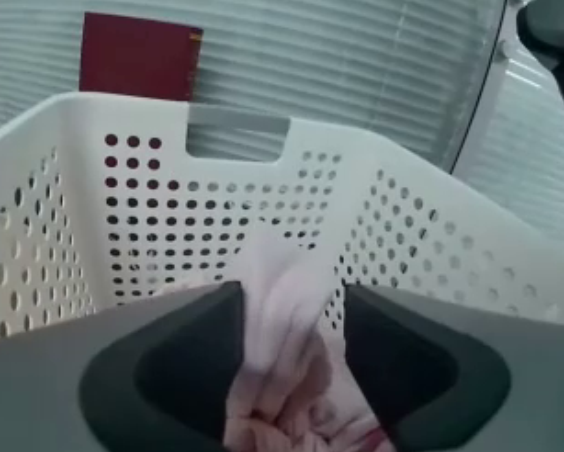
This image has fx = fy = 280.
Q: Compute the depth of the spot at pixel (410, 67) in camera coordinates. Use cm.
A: 37.3 cm
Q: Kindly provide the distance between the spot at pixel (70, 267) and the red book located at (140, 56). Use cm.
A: 29.8 cm
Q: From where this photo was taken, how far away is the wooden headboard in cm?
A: no wooden headboard in this image
